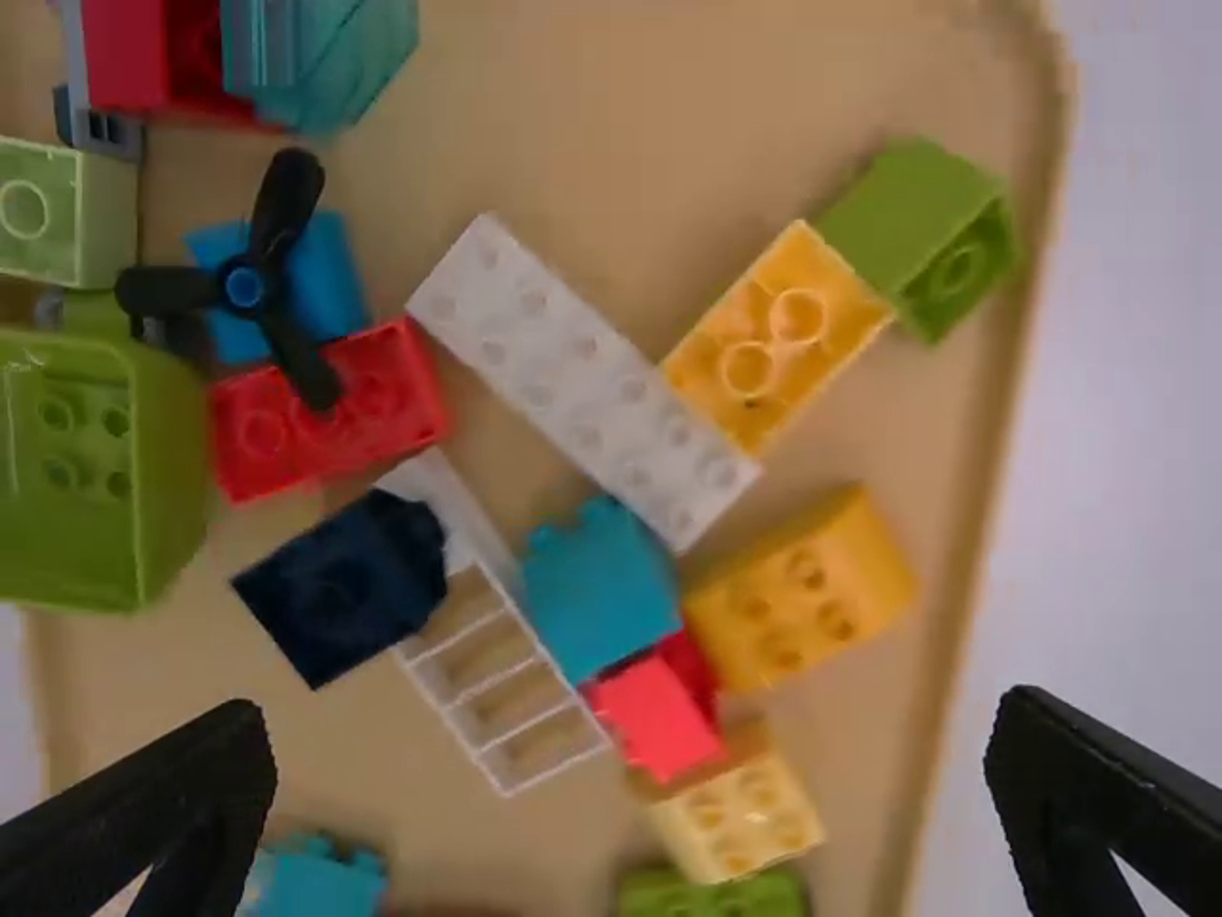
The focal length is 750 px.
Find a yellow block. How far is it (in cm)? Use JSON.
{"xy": [799, 314], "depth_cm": 17.8}
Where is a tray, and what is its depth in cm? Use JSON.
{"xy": [646, 138], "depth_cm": 19.1}
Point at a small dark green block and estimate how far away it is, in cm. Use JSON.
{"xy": [774, 883], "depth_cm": 22.1}
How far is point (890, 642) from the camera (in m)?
0.216
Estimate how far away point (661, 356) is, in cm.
20.2
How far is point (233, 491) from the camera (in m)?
0.202
